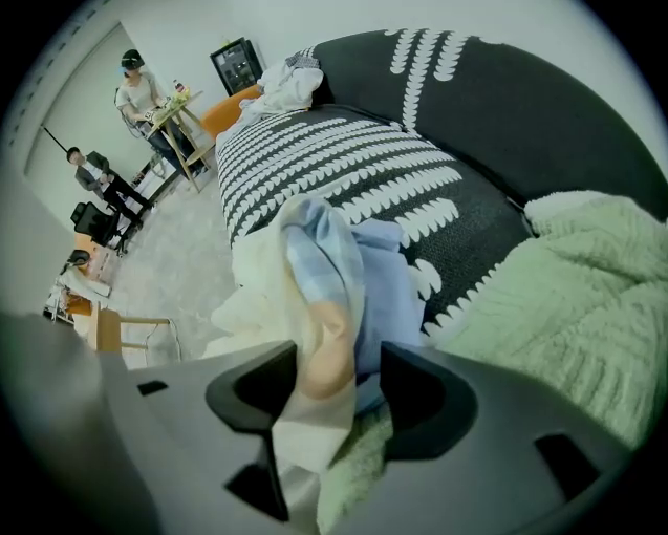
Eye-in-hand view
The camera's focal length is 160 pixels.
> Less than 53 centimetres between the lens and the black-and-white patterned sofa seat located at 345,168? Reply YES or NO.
YES.
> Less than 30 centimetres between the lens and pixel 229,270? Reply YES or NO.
NO.
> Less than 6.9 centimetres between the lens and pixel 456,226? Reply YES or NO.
NO.
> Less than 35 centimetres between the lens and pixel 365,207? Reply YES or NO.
YES.
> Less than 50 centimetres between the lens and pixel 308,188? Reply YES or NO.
YES.
